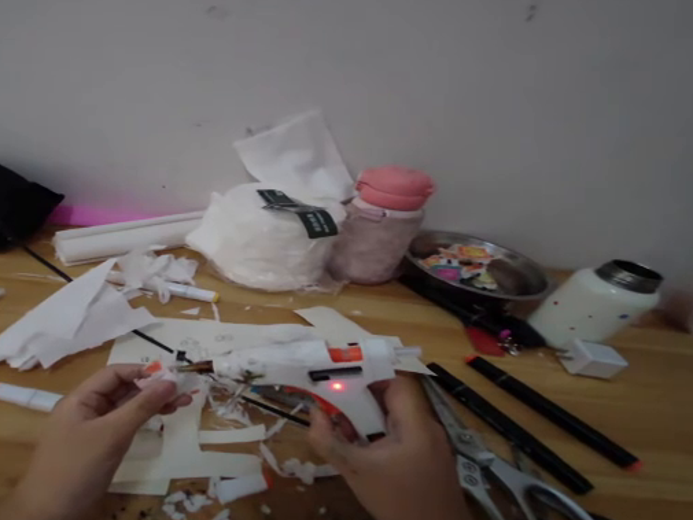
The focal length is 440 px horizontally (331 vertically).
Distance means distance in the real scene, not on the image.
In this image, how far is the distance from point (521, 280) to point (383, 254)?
22.3cm

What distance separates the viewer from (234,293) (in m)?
0.489

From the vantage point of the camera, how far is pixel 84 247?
0.442 meters

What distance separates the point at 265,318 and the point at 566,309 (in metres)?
0.321

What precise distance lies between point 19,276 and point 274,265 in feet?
0.961

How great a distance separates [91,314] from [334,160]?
0.391 metres

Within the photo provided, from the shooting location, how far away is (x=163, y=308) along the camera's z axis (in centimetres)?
43.5

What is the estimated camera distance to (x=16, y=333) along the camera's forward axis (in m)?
0.310

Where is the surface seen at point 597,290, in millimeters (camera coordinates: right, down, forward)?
(241, 41, 542)

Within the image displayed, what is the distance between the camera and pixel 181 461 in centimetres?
28.9

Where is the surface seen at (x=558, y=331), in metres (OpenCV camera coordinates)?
(0.215, 0.102, 0.564)

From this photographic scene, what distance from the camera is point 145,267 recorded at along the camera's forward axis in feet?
1.486

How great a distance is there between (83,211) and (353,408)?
0.489m

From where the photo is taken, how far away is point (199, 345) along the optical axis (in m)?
0.394

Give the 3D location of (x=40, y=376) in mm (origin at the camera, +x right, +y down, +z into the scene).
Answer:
(-247, 129, 306)

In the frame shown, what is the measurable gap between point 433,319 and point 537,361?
11.1 centimetres

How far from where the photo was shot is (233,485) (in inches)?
11.21

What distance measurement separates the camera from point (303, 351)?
0.248 m
